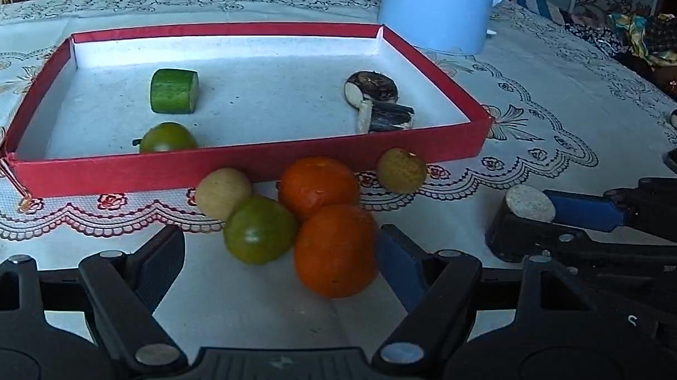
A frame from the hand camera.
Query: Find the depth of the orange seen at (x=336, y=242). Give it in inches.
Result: 6.7 in
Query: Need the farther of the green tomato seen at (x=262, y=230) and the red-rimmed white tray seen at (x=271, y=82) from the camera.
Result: the red-rimmed white tray
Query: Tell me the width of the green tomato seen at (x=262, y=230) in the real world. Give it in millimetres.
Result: 34 mm
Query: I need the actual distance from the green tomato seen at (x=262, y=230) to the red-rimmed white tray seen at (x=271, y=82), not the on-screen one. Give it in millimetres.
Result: 195 mm
